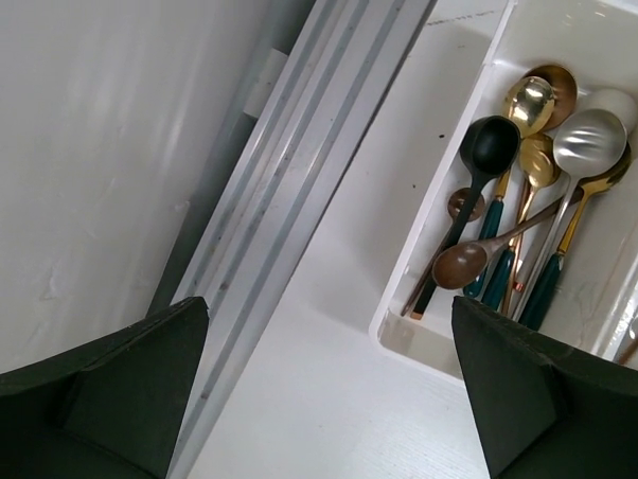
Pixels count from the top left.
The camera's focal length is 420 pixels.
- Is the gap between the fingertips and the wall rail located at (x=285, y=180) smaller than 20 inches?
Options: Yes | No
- Yes
